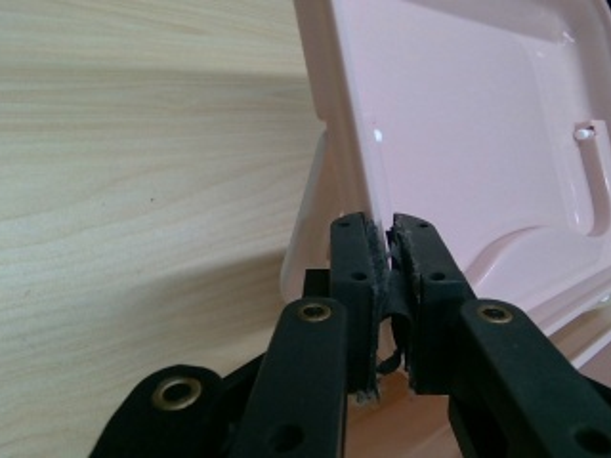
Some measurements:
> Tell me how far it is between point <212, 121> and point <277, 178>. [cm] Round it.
6
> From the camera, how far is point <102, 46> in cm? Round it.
27
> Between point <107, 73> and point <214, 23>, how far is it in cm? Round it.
10
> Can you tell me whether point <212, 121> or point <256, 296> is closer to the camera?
point <256, 296>
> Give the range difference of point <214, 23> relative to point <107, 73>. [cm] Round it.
6
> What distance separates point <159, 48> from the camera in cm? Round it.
29
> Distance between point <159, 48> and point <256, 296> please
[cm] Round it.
18
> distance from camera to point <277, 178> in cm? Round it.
28
